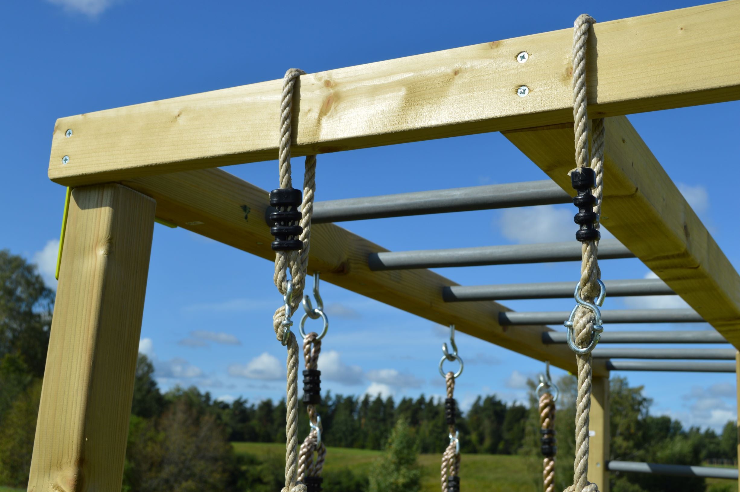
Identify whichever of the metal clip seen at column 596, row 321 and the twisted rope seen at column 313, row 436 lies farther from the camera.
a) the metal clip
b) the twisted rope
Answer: b
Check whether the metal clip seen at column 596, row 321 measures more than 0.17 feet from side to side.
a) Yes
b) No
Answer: b
